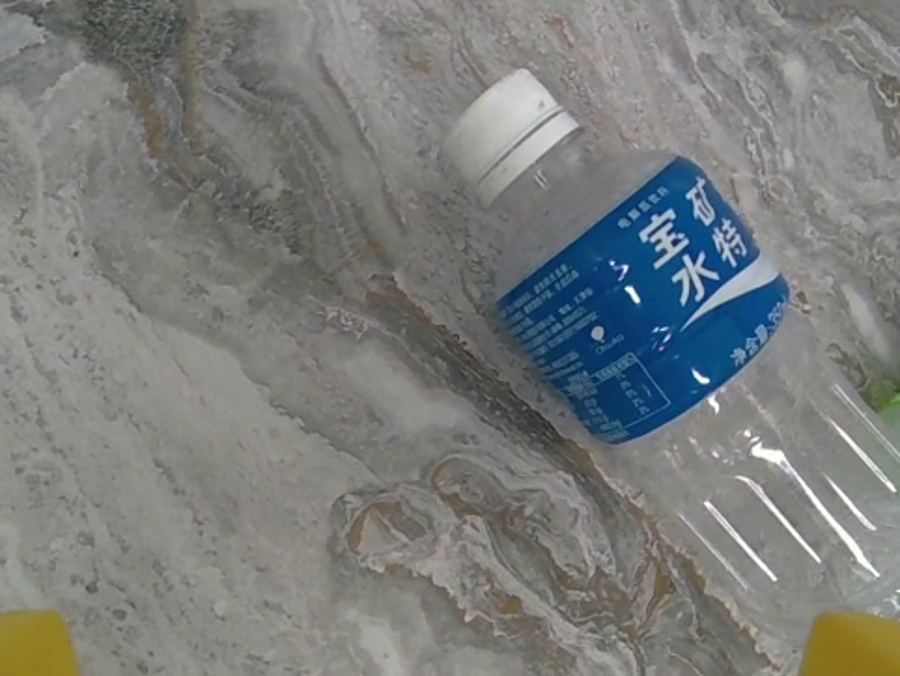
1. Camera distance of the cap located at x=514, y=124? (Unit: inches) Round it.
About 7 in.
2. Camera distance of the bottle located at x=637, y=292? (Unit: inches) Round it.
About 6 in.
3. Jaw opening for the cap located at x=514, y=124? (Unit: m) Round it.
About 0.02 m.
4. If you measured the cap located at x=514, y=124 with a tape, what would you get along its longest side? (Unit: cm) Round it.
About 3 cm.
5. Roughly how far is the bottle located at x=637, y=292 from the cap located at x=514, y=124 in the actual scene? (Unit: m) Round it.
About 0.05 m.
